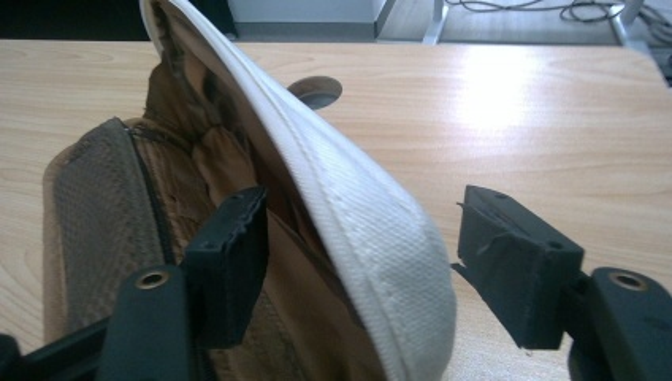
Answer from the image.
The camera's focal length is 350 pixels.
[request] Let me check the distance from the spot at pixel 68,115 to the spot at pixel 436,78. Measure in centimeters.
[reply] Approx. 33.2cm
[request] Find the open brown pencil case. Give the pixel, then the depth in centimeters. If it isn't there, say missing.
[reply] 222,157, 22.6cm
